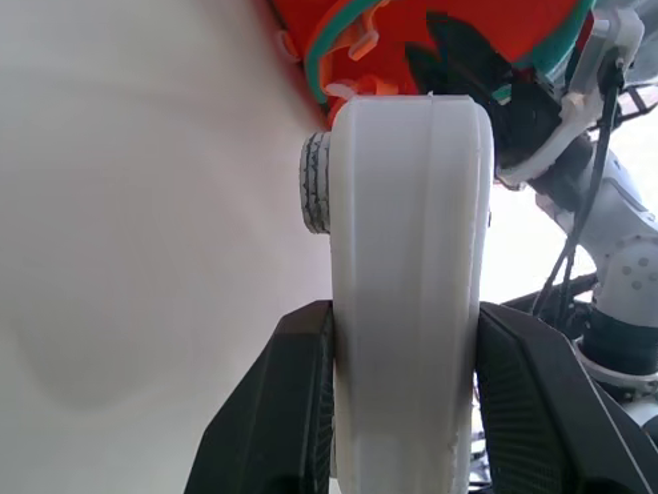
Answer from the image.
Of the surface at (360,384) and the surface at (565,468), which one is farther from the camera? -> The surface at (360,384)
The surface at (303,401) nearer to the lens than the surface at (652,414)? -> Yes
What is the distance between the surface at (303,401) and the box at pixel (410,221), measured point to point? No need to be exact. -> 3 cm
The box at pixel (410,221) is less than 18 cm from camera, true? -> Yes
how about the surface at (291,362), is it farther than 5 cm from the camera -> Yes
